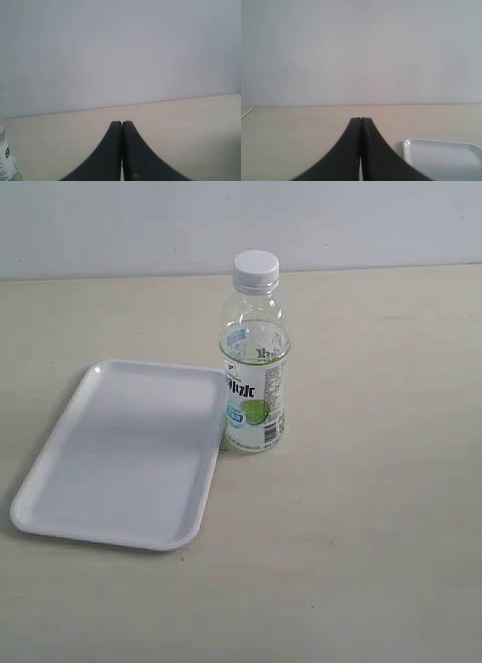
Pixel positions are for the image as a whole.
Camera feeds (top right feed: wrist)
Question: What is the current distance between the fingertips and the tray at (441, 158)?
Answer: about 39.9 cm

